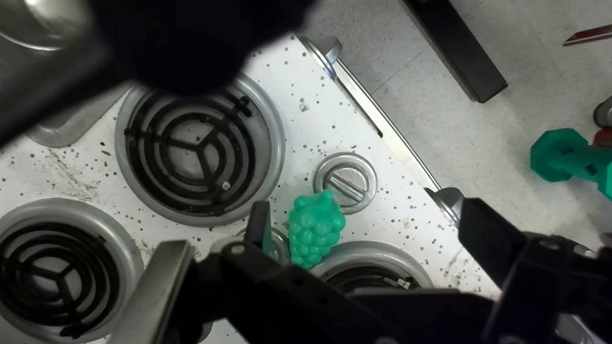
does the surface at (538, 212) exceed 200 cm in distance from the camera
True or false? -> False
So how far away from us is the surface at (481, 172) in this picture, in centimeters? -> 89.3 cm
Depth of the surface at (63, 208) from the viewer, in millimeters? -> 284 mm
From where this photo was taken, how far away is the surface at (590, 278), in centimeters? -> 11.0 cm
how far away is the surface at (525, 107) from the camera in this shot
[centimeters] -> 85.9 cm
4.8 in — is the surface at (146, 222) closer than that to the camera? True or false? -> False
